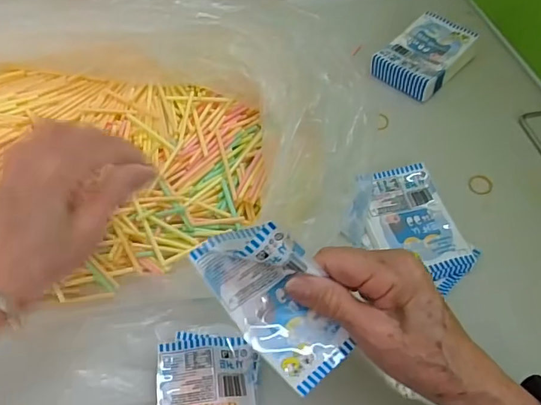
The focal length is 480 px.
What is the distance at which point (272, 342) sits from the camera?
274 millimetres

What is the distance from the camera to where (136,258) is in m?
0.37

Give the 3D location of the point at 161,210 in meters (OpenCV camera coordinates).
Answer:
(-0.091, 0.007, 0.394)

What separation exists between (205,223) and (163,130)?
0.331 ft

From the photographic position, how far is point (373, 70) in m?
0.52

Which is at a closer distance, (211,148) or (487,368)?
(487,368)

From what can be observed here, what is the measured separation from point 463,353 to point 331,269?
0.08 meters

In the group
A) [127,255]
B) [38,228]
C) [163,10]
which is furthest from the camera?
[163,10]

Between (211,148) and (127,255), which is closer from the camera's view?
(127,255)

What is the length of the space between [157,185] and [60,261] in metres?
0.17

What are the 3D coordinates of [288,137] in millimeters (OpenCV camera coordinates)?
(13, -49, 362)

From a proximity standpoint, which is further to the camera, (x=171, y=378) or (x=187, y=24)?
(x=187, y=24)

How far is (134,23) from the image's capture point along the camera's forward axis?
16.27 inches

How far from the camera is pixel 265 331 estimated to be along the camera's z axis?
0.28 m

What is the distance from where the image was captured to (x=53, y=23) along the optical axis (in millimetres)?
413

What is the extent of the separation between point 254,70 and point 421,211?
0.625ft

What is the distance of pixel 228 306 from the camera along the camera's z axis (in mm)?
275

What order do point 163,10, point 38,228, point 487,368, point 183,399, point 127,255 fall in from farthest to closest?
point 163,10 → point 127,255 → point 183,399 → point 487,368 → point 38,228

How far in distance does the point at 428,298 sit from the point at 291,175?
0.454 feet

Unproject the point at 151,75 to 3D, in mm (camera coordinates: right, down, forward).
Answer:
(-114, -121, 453)

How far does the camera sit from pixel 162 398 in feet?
1.01

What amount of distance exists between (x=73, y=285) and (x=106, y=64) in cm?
20.9

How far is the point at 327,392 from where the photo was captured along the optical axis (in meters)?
0.33
